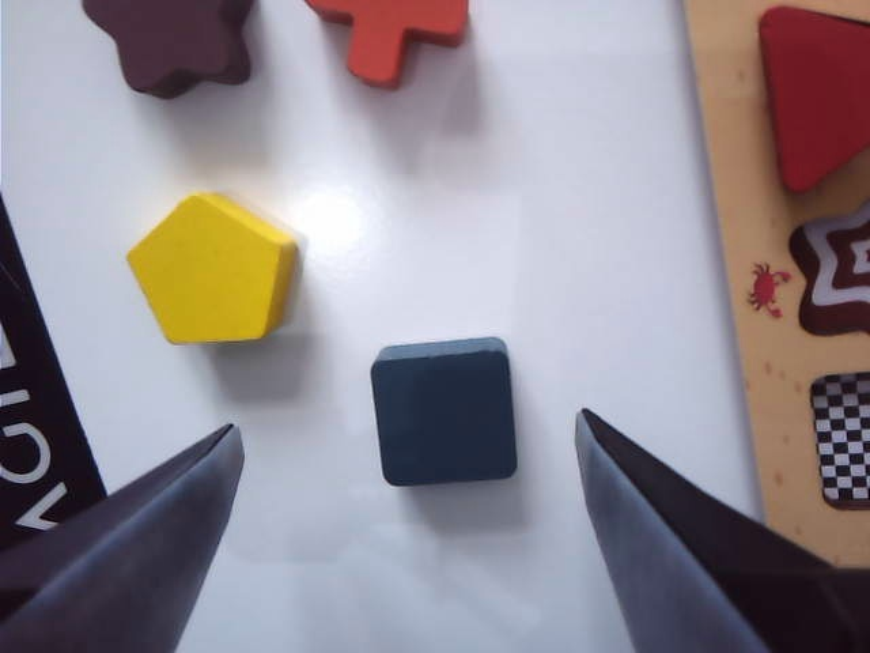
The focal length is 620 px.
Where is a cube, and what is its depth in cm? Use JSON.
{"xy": [442, 393], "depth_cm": 13.4}
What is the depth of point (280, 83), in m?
0.132
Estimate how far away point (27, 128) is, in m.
0.138
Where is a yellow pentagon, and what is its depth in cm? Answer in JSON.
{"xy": [215, 265], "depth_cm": 13.1}
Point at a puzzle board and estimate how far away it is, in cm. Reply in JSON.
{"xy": [786, 359], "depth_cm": 13.6}
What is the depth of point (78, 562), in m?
0.076
